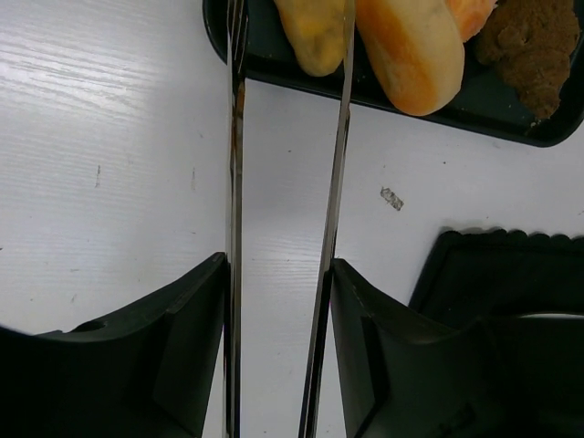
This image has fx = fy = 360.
**Work out how far the counter at (109, 136) is from the camera's viewpoint. Answer in meters.**
0.24 meters

**What depth would a depth sensor at the camera report for the roll at (411, 55)? Answer in meters.**
0.20 meters

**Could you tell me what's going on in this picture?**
A gripper with two long, thin metallic fingers reaches over a pale wood-grain surface toward a black tray holding bread-like items and a brown, lumpy piece that resembles fried food, with another dark, scallop-edged object at the right.

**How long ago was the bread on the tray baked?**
I can't tell from the photo when it was baked.

**Camera-to-surface at (2, 193) range? Answer in meters.**
0.23 meters

